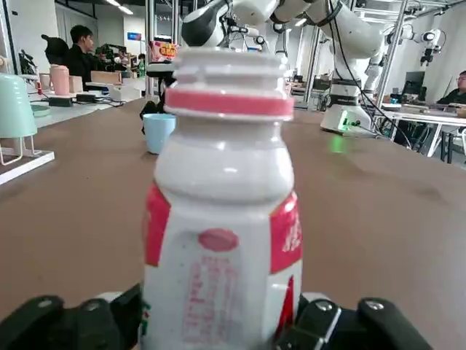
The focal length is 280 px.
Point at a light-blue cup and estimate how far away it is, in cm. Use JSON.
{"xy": [159, 125], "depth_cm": 62.4}
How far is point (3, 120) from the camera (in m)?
0.39
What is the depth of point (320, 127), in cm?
123.5
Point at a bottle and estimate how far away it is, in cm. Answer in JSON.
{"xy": [222, 229], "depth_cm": 7.7}
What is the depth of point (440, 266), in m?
0.34
